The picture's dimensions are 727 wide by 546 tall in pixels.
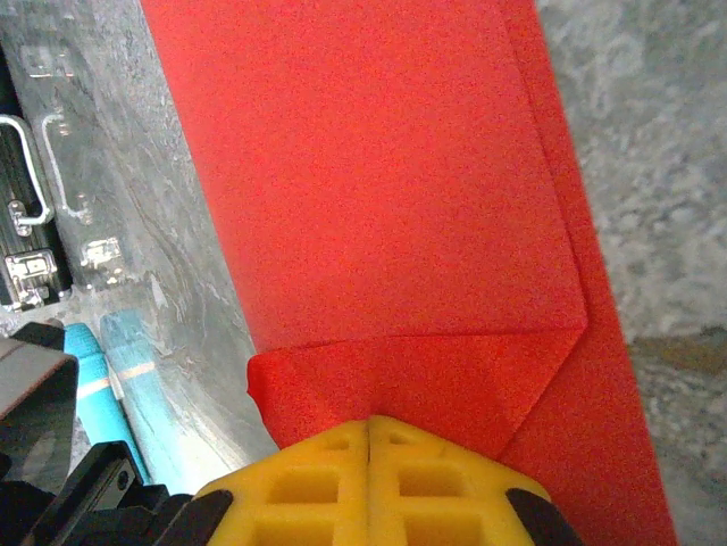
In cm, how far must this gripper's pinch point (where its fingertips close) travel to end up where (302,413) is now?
2.9

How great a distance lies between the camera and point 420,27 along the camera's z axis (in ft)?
0.197

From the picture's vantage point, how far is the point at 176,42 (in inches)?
4.73

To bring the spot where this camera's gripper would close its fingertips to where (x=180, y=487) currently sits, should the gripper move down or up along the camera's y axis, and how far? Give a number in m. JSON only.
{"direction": "down", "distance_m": 0.120}

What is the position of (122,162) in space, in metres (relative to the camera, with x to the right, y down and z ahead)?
(-0.109, -0.050, 0.198)

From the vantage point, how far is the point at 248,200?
0.370 ft

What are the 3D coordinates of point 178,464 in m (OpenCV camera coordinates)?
(-0.126, 0.129, 0.298)

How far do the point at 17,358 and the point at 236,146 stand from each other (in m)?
0.065

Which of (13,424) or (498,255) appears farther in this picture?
(13,424)

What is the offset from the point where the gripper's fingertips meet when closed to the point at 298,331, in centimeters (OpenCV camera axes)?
(-1.8, -2.1, 1.8)

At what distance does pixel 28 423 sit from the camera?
0.088m

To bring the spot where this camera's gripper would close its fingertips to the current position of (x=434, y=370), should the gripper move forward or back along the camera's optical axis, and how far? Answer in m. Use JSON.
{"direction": "back", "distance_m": 0.017}

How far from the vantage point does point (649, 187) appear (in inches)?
1.75

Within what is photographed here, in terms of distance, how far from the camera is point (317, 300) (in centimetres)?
10.0

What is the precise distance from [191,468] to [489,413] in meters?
0.252

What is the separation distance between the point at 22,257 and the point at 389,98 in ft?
1.730

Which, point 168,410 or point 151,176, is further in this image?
point 168,410

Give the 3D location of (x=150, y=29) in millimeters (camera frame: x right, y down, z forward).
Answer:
(-64, -73, 131)

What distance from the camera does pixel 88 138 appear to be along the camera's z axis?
0.781 feet

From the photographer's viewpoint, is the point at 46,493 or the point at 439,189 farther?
the point at 46,493

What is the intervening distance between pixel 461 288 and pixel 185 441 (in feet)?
0.810

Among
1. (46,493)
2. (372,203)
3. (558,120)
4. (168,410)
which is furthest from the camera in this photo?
(168,410)

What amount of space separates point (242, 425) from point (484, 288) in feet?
0.440

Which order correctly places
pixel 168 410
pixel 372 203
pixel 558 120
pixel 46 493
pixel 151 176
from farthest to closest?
pixel 168 410
pixel 151 176
pixel 46 493
pixel 372 203
pixel 558 120

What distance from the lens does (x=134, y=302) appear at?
0.858ft

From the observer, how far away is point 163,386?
10.45 inches

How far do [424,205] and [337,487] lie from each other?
4.5 centimetres
